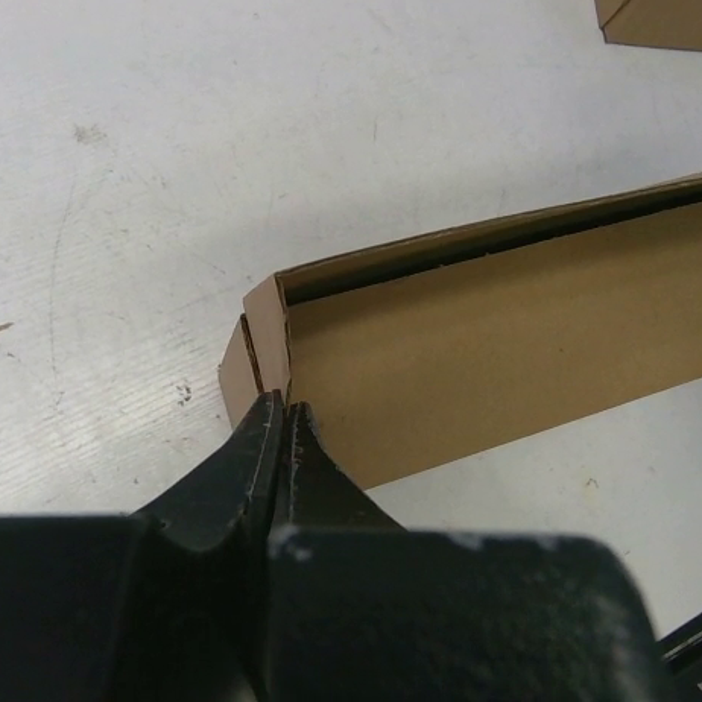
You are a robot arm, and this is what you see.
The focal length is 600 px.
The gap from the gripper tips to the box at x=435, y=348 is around 7 centimetres.
